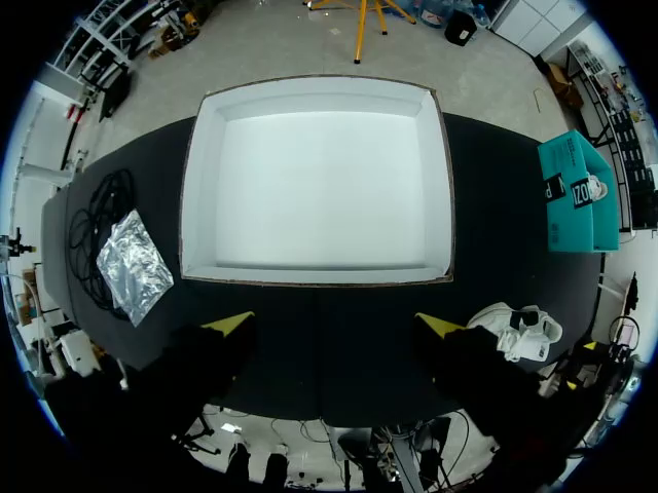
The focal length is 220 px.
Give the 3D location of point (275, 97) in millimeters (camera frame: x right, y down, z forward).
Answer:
(-93, -236, 286)

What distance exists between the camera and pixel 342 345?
35.7cm

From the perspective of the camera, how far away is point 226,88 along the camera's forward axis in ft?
0.814

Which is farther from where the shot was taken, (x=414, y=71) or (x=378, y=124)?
(x=414, y=71)

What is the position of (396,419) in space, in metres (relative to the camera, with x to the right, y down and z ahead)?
(0.149, 0.413, 0.361)

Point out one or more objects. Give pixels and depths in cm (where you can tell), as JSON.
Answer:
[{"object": "crumpled silver foil bag", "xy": [134, 264]}, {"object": "white box", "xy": [318, 185], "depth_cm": 34.9}, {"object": "shoe", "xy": [517, 332]}]

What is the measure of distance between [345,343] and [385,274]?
0.563 feet

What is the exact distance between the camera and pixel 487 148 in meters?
0.346

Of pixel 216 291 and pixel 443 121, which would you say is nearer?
pixel 443 121

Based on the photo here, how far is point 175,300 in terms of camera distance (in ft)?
1.174

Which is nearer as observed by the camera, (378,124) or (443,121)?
(443,121)

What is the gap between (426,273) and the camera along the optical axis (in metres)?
0.265

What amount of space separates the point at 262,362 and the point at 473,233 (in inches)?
18.70

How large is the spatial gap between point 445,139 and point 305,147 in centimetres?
22.8

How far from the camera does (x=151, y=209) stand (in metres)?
0.355

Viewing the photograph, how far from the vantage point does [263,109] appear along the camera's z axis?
32.6cm

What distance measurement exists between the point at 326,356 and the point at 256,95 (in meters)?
0.463

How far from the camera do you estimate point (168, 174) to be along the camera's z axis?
13.93 inches
